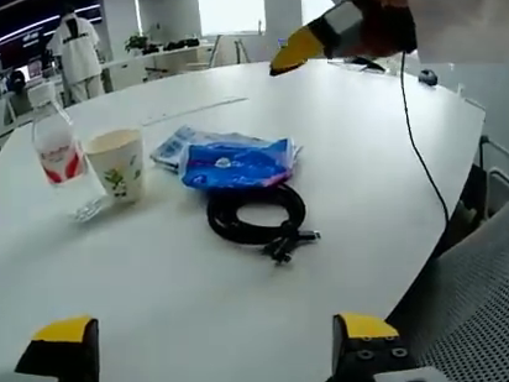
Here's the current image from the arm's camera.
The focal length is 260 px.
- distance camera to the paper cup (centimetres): 28
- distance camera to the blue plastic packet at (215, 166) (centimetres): 32
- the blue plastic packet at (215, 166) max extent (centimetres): 14
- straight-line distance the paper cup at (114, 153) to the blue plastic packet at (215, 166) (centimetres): 12
